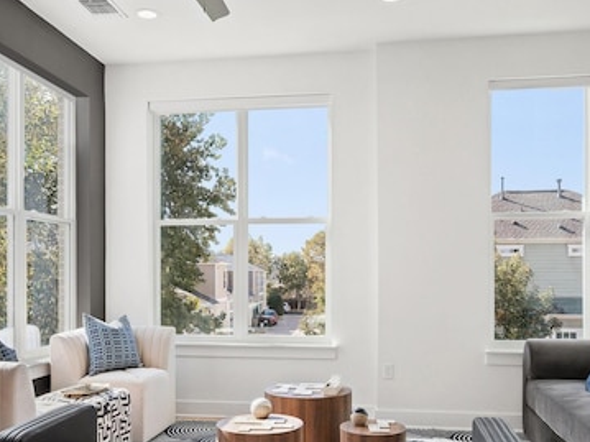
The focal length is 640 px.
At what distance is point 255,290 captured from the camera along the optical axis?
536 centimetres

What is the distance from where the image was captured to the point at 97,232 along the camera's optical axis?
17.6 ft

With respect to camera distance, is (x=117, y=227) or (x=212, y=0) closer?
(x=212, y=0)

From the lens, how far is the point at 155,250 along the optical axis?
18.1 feet

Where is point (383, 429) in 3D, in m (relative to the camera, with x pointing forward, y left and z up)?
(3.32, -0.47, -1.10)

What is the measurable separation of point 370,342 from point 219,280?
137 centimetres

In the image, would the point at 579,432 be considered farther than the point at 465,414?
No

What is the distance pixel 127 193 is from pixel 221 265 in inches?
39.6

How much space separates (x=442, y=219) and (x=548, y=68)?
4.41 ft

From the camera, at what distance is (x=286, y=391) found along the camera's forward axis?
3.95 m

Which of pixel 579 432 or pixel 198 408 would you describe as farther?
pixel 198 408

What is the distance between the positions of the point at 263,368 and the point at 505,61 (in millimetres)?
3019

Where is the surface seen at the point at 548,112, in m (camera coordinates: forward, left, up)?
(4.97, -1.92, 0.81)

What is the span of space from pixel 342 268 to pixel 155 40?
2277mm

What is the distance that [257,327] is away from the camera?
17.5 ft

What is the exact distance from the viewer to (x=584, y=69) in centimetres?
483

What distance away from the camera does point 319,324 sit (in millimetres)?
5254

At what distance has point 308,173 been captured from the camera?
17.7 ft

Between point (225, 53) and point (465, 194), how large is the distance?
2.21 metres

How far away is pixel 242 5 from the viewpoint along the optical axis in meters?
4.32

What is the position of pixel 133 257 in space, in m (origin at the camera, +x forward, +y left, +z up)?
(5.43, 1.37, -0.31)
